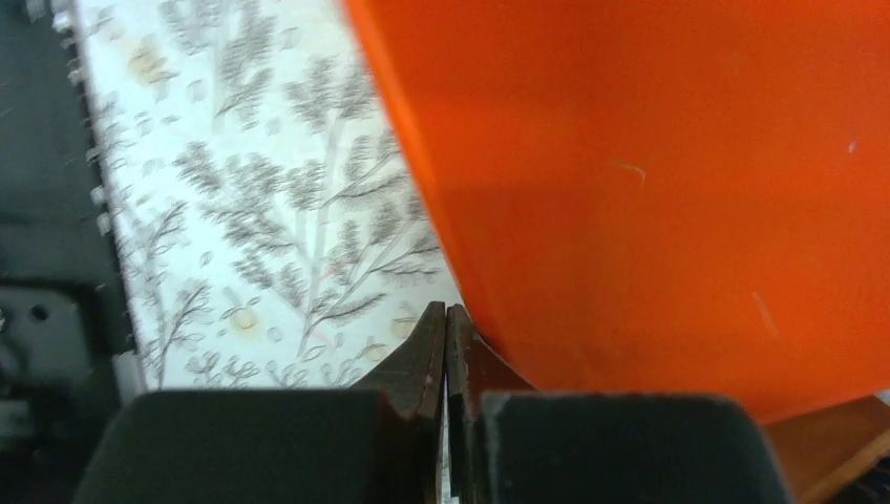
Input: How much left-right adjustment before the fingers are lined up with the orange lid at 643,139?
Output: Right: 6cm
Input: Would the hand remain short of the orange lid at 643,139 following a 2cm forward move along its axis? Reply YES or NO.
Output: YES
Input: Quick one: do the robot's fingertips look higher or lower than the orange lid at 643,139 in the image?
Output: Lower
